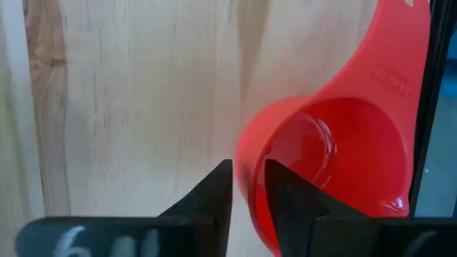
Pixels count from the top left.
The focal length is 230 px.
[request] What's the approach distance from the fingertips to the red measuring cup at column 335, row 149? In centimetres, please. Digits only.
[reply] 2.6
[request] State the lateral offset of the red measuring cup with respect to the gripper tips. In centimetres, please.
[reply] right 5.1
